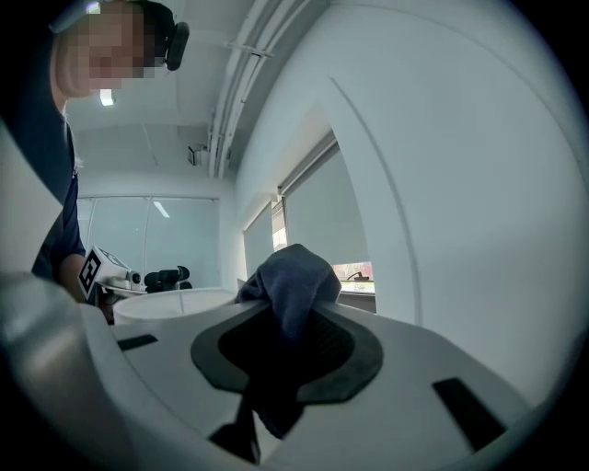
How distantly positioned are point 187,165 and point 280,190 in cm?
228.6

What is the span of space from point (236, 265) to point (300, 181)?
1826 mm

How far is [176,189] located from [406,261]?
294.3 cm

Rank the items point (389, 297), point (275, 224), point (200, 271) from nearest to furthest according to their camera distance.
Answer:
point (389, 297), point (275, 224), point (200, 271)

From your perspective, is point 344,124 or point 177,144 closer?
point 344,124

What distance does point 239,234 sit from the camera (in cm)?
228.8

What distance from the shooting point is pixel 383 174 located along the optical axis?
11.42 inches

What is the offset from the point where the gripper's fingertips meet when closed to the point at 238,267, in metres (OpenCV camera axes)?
(-0.914, 0.511, 2.054)

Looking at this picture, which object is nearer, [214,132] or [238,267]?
[214,132]

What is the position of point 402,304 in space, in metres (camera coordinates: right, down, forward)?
(0.243, 0.162, 0.247)

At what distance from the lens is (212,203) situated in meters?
2.198

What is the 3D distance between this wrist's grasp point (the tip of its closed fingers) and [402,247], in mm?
287

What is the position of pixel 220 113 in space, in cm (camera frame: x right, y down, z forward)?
(-84.6, -135.9, 117.7)

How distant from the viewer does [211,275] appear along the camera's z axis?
197.9 cm

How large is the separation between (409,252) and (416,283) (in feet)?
0.227

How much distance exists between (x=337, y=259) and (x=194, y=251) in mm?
2240

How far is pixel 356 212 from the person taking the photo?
0.552 m

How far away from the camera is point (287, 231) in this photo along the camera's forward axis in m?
1.060

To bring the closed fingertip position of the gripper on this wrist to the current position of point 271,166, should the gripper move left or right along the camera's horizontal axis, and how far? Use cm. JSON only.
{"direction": "left", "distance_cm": 14.3}

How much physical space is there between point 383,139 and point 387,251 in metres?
0.280

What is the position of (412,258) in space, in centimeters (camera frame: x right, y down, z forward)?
(25.0, 5.5, 24.1)

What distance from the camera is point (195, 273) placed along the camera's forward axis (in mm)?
1890

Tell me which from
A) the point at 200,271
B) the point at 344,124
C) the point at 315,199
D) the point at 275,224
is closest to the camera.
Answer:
the point at 344,124

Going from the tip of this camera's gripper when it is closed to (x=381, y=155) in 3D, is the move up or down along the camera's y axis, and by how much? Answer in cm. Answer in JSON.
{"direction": "up", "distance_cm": 24.8}

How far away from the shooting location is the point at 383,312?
27.9cm

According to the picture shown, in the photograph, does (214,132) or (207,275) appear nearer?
(214,132)

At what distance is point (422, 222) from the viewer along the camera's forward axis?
0.738 ft
